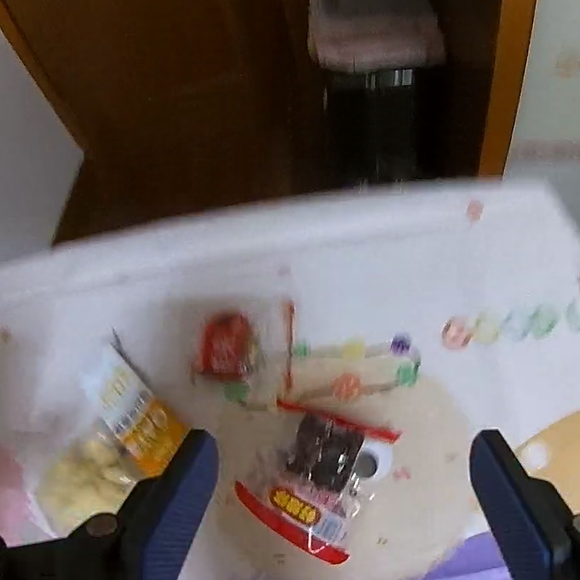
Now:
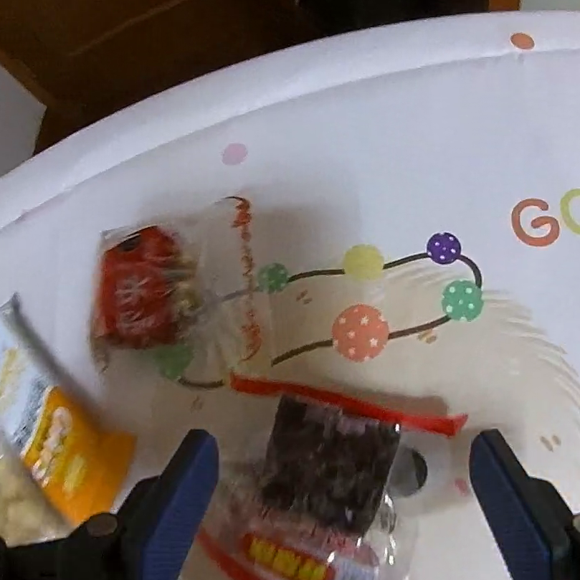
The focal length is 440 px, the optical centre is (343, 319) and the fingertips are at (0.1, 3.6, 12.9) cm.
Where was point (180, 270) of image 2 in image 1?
[252, 341]
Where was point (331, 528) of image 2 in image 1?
[321, 489]
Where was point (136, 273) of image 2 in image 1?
[226, 337]
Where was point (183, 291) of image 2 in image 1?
[252, 353]
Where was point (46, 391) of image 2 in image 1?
[150, 398]
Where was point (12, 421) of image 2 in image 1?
[113, 415]
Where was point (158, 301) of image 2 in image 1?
[238, 356]
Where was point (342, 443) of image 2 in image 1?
[333, 442]
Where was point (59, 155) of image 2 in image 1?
[152, 240]
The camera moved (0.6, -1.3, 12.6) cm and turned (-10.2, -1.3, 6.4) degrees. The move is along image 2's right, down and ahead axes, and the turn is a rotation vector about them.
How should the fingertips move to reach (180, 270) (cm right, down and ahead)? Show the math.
Match in image 1: (252, 341)
Lens distortion: too large to triangulate
Depth ≈ 15.2 cm
Right of the camera ≈ -6.0 cm
Down from the camera ≈ -1.8 cm
Offset = (right, down, depth) − fingertips = (-6.0, -1.8, 15.2) − (0.1, 3.6, 12.9) = (-6.1, -5.4, 2.3) cm
If I closed now, would that point be between the fingertips? no
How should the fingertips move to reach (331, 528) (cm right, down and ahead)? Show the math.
Match in image 1: (321, 489)
Lens distortion: significant, but it mostly cancels in the depth
With the camera's turn undone = (321, 489) rotated by (10.2, 1.3, -6.4) degrees = (346, 405)
Parallax in y = 405 − 528 = -123 px
Pixels from centre = 405 − 319 = 86 px
Depth = (focal length × move down − pixels from centre × move ahead) / parallax = (440 × (-1.3) − 86 × 12.6) / (-123) = (-572 − 1083.6) / (-123) = -1655.6 / (-123) = 13.5 cm
Right of the camera ≈ -0.4 cm
Down from the camera ≈ 7.0 cm
Offset = (right, down, depth) − fingertips = (-0.4, 7.0, 13.5) − (0.1, 3.6, 12.9) = (-0.5, 3.4, 0.6) cm
If I closed now, would that point be between the fingertips? no
